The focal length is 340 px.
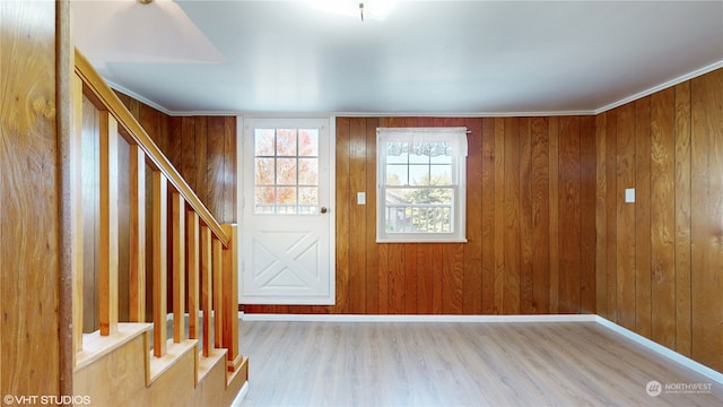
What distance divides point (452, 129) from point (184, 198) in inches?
107

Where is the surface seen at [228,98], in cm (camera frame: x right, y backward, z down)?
(-122, -308, -96)

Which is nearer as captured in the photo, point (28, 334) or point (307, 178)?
point (28, 334)

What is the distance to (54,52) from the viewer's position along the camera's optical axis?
69 cm

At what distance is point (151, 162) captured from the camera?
51.5 inches

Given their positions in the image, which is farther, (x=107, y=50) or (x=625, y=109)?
(x=625, y=109)

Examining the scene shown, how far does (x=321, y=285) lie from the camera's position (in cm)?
355

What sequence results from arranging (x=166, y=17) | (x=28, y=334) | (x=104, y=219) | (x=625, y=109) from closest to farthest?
(x=28, y=334) < (x=104, y=219) < (x=166, y=17) < (x=625, y=109)

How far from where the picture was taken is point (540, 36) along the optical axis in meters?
1.92

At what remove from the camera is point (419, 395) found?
84.1 inches

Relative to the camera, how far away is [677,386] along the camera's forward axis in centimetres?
226

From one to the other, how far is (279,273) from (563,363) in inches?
105

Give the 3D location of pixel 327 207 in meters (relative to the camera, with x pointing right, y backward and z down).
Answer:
(-0.36, -3.55, 0.04)

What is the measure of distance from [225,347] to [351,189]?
6.41ft

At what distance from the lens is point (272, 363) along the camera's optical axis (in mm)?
2562

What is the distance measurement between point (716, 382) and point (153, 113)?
16.4 feet

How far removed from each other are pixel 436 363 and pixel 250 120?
292 centimetres

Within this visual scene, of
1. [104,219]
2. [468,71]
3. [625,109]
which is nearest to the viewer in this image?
[104,219]

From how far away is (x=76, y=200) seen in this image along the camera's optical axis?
885 millimetres

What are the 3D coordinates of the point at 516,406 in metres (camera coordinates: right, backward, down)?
(0.94, -2.02, 1.22)

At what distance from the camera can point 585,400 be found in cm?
208

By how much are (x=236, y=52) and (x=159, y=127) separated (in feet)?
5.77

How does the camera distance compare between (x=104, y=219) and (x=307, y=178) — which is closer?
(x=104, y=219)
